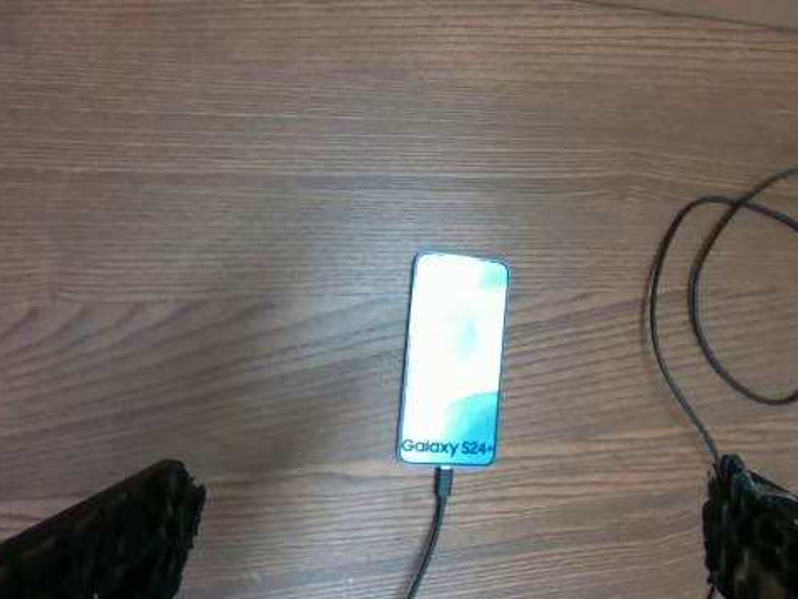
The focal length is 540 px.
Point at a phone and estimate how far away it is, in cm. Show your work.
Pixel: (456, 360)
Edges: (446, 464), (463, 257)
Size in pixels = √((463 - 446)² + (464 - 257)²) = 208 px
Real size ≈ 15.7 cm
Depth = focal length × real size / size in pixels = 540 × 15.7 / 208 = 40.8 cm
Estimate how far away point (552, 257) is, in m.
0.449
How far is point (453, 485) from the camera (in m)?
0.413
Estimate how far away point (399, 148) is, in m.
0.421
